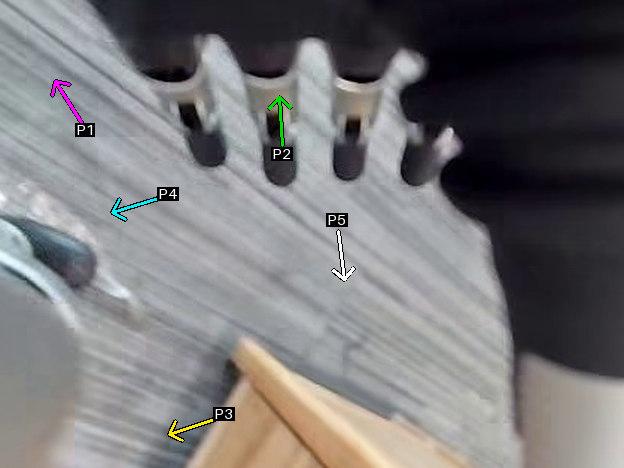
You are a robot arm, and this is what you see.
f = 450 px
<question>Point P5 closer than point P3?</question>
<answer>No.</answer>
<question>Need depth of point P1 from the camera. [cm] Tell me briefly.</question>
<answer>Its depth is about 51.1 cm.</answer>
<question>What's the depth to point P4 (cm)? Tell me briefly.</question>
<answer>It's 54.5 cm away.</answer>
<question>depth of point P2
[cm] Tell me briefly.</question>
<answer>14.9 cm, roughly.</answer>
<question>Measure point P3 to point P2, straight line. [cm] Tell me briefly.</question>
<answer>Estimated: 57.8 cm.</answer>
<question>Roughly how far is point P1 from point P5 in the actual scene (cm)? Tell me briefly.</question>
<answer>roughly 44.5 cm</answer>
